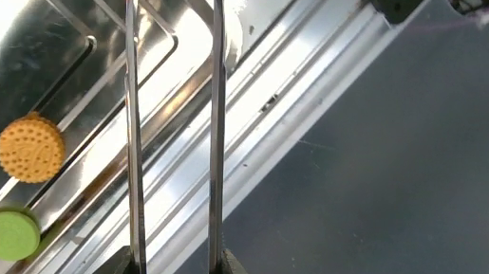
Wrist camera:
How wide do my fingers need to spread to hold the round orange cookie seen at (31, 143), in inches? approximately 2 inches
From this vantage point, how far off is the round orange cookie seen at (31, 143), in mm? approximately 275 millimetres
